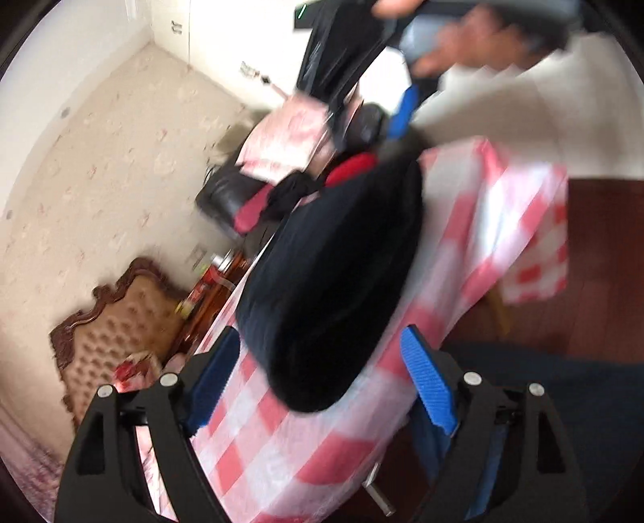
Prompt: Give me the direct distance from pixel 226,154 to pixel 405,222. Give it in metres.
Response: 1.51

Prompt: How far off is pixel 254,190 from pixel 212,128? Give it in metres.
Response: 0.80

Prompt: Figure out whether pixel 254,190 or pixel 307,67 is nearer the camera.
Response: pixel 307,67

